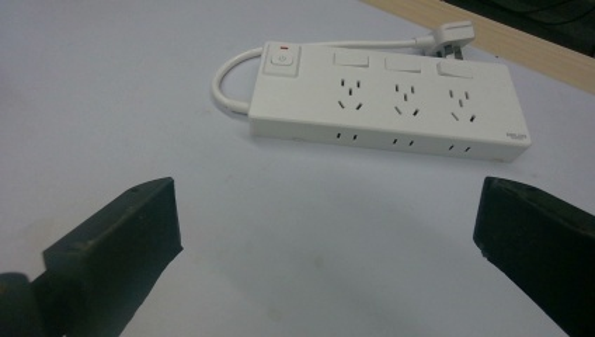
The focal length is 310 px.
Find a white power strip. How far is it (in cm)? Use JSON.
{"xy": [392, 98], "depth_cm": 24.0}
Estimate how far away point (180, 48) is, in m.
0.297
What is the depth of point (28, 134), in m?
0.247
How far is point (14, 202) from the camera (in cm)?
21.6
